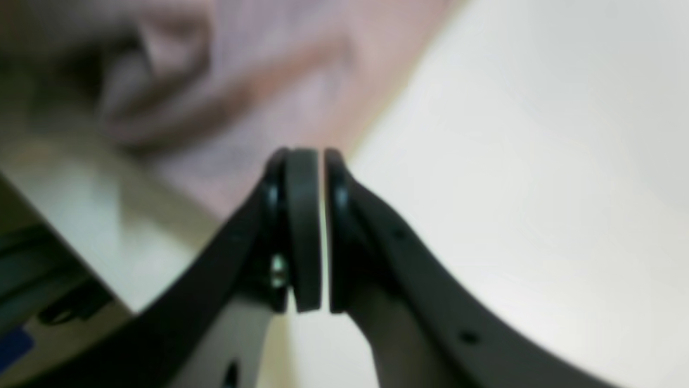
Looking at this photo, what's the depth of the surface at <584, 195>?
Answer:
217 millimetres
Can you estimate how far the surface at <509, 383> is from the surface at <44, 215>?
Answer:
189 millimetres
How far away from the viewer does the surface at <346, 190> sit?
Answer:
96 millimetres
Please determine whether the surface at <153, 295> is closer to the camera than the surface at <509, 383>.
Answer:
no
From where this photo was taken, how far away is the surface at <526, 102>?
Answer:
203 millimetres
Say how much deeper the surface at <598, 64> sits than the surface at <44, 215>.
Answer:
47 millimetres
